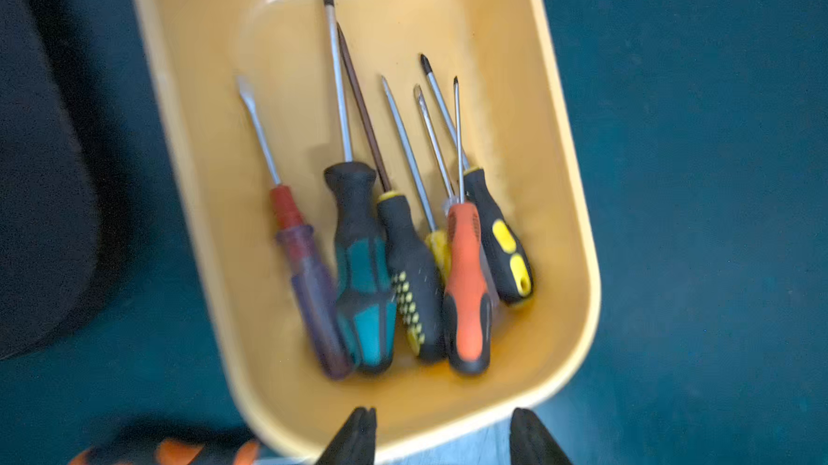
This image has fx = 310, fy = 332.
For the yellow storage box seen at (588, 280) versus the orange-and-black screwdriver seen at (154, 463), the item nearer the tool tip is the yellow storage box.
